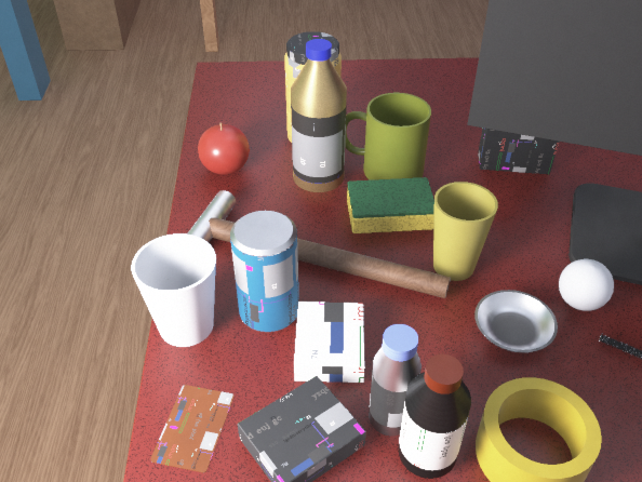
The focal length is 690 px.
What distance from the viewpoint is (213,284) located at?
696mm

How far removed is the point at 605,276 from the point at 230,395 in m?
0.412

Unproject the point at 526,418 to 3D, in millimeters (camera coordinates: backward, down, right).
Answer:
(-668, 172, 199)

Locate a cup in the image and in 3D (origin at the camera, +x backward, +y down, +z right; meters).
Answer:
(177, 270), at (-0.738, 0.032, -0.152)

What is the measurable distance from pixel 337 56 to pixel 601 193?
0.389m

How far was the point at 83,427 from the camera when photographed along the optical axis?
57.86 inches

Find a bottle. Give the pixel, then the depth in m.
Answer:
(392, 377), 0.595 m

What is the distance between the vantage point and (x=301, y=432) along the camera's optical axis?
62.6 cm

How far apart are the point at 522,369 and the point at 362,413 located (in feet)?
0.574

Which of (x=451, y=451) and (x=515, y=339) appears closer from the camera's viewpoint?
(x=451, y=451)

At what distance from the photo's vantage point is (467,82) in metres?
1.126

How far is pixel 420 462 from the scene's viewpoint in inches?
23.90

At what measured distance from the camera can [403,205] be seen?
0.850 m

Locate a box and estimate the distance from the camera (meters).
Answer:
(330, 342), 0.700 meters

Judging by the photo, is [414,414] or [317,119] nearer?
[414,414]

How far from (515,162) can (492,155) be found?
34mm

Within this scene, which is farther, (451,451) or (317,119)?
(317,119)

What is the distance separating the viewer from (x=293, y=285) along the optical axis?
2.342 feet

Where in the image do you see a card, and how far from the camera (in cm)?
[192,428], 65.8 cm

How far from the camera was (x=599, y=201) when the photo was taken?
35.09 inches

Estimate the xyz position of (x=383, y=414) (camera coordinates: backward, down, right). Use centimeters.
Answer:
(-63.4, 15.9, 5.7)
